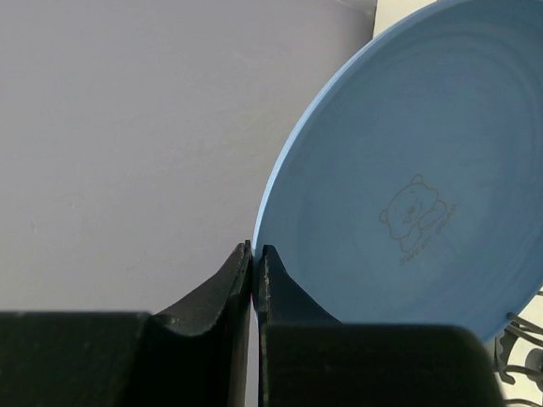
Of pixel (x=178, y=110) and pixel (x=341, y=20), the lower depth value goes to pixel (x=178, y=110).
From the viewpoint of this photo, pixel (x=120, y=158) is 51.5 centimetres away.
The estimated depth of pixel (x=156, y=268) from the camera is 53.1 centimetres.
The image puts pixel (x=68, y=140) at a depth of 49.3 centimetres.
